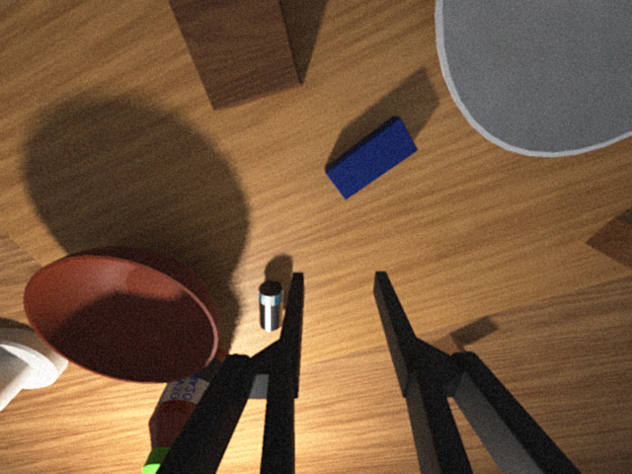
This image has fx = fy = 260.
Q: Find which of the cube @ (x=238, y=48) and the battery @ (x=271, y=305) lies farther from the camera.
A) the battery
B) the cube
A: A
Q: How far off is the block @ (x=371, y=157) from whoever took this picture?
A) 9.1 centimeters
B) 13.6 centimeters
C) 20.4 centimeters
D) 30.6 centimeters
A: C
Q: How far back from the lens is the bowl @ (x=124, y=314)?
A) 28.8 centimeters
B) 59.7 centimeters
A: A
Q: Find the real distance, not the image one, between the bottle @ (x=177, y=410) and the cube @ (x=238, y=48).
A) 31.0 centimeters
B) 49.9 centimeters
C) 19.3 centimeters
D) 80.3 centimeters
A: A
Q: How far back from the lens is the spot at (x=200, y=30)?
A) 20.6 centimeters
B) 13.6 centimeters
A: B
